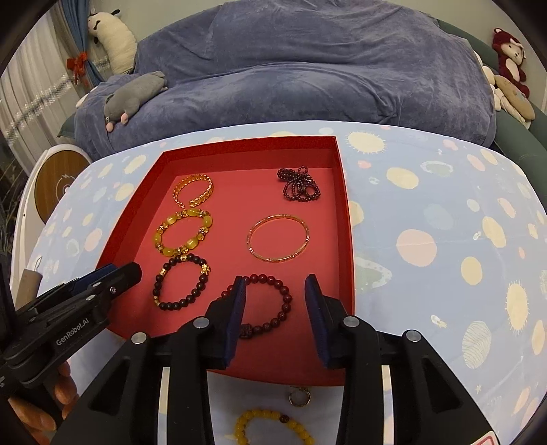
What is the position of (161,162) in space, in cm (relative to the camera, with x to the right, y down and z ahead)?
(-16.2, -9.7, 26.1)

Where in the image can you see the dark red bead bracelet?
[270, 301]

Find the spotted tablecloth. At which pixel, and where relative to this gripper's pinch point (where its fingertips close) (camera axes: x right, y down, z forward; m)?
(443,222), offset (0.197, -0.046, 0.060)

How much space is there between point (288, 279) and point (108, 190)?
403mm

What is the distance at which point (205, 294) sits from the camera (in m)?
0.184

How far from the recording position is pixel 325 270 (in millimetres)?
181

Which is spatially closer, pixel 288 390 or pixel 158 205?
pixel 288 390

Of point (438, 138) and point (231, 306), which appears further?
point (438, 138)

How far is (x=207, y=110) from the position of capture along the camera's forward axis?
2.312 ft

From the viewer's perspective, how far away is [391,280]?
166 millimetres

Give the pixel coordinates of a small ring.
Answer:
[300, 397]

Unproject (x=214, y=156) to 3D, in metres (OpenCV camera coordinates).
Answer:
(-0.081, -0.099, 0.265)

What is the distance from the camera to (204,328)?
7.3 centimetres

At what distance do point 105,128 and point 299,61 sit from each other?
3.535 ft

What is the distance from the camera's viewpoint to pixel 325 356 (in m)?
0.068

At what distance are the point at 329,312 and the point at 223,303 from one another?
4.9 cm

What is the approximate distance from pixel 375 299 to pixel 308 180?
0.147m

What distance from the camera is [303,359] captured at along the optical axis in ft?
0.461

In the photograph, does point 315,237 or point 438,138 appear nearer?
point 315,237

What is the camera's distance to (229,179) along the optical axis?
27.2 centimetres
